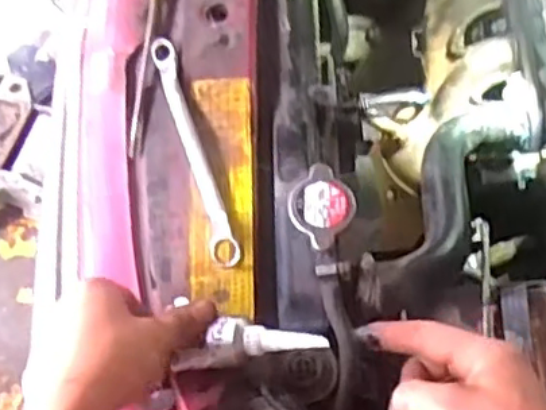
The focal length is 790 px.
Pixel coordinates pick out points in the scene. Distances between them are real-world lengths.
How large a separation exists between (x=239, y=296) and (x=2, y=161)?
3.386 ft

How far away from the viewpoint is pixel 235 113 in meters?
0.58

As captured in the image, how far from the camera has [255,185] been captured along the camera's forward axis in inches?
22.30

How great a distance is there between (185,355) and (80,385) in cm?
11.2

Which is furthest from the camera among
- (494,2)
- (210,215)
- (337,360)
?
(494,2)

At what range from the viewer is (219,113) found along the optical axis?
0.58 metres

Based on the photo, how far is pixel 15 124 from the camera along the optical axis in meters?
1.45

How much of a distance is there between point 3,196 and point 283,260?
3.421 ft

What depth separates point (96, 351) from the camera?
40.1 centimetres

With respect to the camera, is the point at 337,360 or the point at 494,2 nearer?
the point at 337,360

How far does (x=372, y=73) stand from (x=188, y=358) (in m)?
0.62

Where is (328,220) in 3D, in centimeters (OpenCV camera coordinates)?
(3.6, 1.1, 51.3)

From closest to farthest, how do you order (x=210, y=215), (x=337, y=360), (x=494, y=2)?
(x=337, y=360), (x=210, y=215), (x=494, y=2)

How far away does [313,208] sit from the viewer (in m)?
0.52

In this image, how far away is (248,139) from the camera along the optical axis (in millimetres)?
575

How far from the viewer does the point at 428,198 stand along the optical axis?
59.5cm

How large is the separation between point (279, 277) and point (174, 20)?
0.727 ft

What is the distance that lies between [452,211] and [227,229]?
0.558 feet

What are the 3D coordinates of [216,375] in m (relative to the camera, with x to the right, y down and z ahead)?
(-0.036, 0.107, 0.486)

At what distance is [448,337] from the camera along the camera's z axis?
0.41 m

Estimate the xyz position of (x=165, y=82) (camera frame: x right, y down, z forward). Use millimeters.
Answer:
(-78, -87, 582)

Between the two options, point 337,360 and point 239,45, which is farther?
point 239,45
